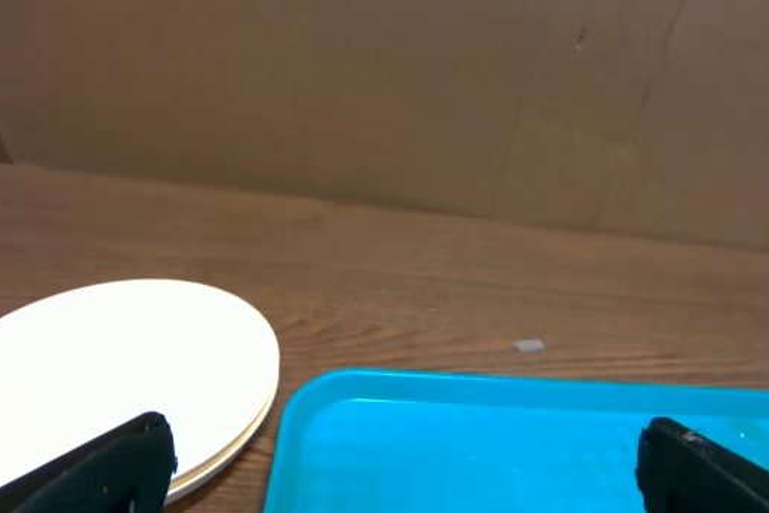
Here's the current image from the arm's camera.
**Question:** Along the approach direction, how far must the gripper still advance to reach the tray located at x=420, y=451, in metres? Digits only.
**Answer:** 0.146

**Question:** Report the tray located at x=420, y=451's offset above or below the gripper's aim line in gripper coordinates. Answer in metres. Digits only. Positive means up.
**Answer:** -0.159

